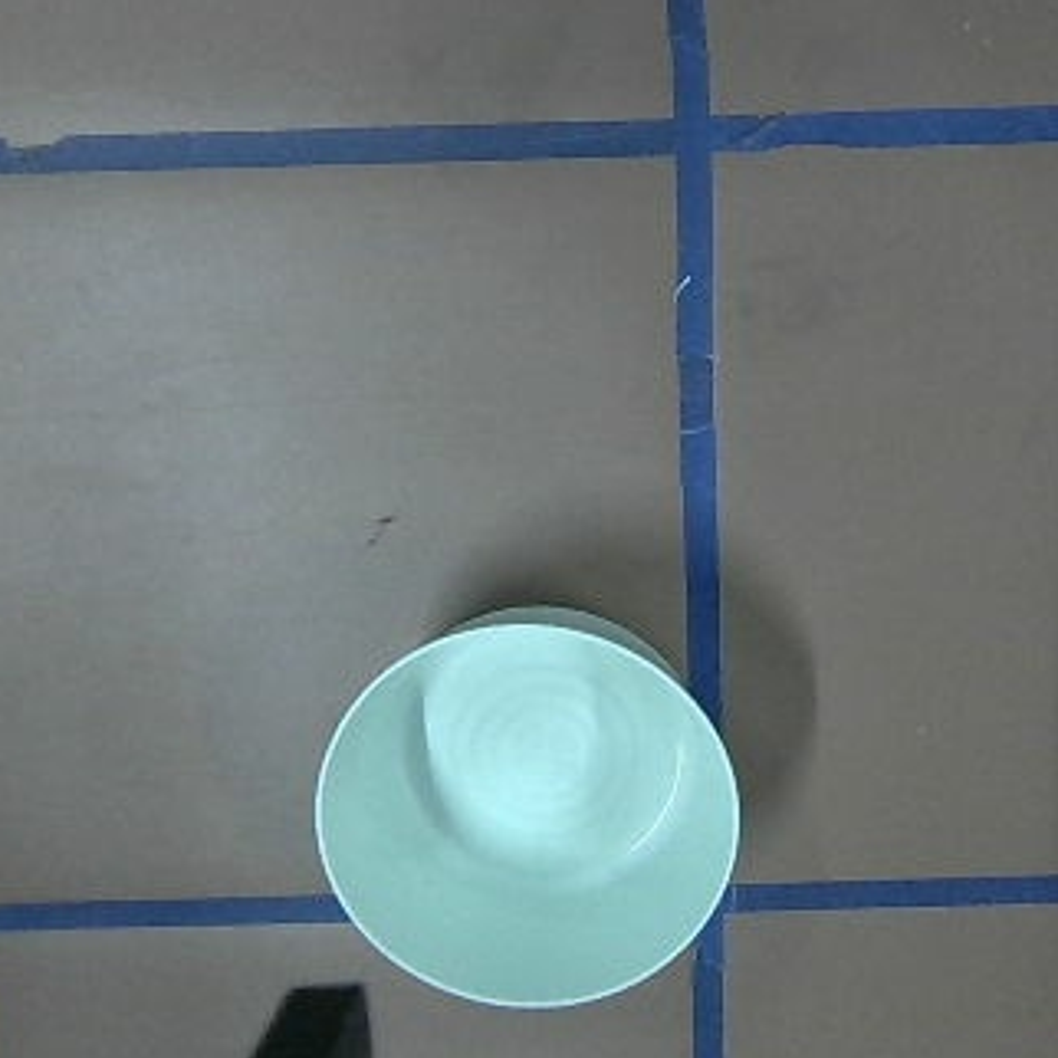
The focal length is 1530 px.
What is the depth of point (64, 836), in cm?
47.9
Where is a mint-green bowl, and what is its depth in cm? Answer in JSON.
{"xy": [527, 819], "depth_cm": 47.7}
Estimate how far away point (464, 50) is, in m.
0.415
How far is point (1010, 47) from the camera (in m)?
0.415
